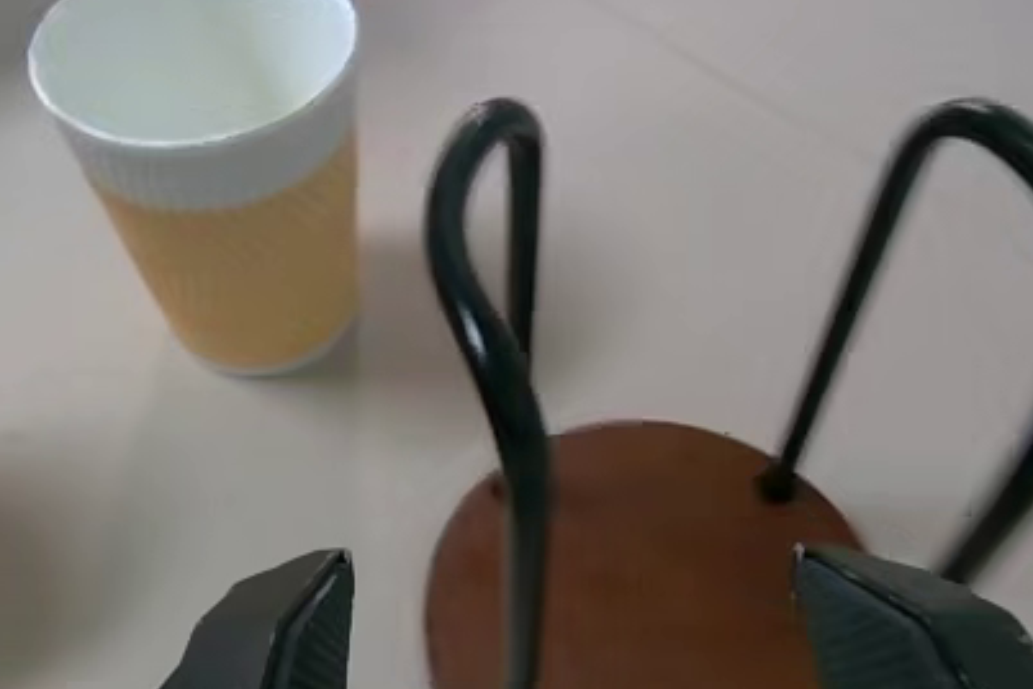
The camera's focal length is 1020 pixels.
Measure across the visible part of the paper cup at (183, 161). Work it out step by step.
Actual size ≈ 6.2 cm
Endpoints: (80, 161), (355, 161)
Size in pixels = 355 − 80 = 275 px
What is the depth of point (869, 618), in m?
0.087
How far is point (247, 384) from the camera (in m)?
0.279
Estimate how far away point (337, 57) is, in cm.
24.0
